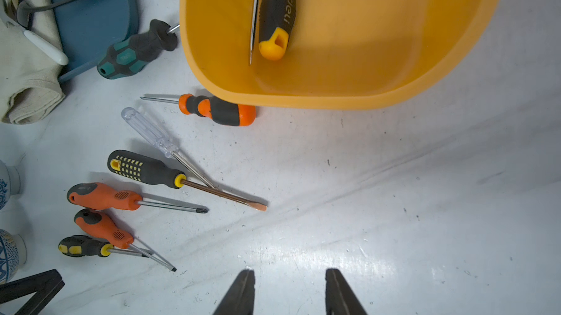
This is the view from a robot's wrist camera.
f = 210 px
To move the black-handled screwdriver at (x=133, y=52) closer to the middle of the picture, which way would it have to go, right or left?
right
If the photo were rotated 180 degrees, which side of the reddish screwdriver at (x=226, y=113) would the black-handled screwdriver at (x=133, y=52) be on, left or right?
right
